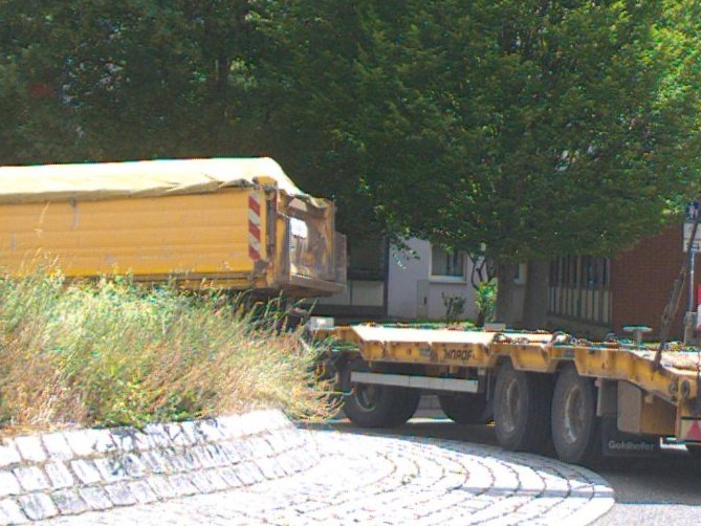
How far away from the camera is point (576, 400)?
515 inches

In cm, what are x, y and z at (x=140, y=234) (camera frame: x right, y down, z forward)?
(-249, -34, 2076)

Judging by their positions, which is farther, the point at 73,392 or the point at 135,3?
the point at 135,3

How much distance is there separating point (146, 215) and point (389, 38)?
4874mm

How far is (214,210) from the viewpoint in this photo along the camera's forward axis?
20.5m

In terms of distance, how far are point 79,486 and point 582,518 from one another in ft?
9.09

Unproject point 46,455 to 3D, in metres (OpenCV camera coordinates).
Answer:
(-1.52, 0.92, 8.79)

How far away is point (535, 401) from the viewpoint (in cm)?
1414

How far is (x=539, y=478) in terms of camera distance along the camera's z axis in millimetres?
11702

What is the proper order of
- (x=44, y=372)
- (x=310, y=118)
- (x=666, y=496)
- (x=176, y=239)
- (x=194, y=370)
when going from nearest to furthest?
(x=44, y=372) → (x=194, y=370) → (x=666, y=496) → (x=176, y=239) → (x=310, y=118)

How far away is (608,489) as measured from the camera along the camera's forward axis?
37.1 feet

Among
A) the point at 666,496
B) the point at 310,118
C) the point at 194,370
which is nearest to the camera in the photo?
the point at 194,370

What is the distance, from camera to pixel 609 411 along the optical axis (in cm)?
1232

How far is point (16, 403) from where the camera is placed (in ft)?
29.0

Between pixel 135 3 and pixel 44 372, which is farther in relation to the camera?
pixel 135 3

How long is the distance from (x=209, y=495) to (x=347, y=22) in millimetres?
16598

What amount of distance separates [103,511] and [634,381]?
14.5 ft

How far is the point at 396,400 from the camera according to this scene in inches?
747

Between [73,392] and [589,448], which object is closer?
[73,392]

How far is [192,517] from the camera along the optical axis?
878 centimetres

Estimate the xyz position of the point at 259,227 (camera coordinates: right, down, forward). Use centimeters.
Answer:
(-107, -40, 2037)

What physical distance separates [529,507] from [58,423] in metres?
2.73

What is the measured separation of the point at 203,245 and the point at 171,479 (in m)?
11.2
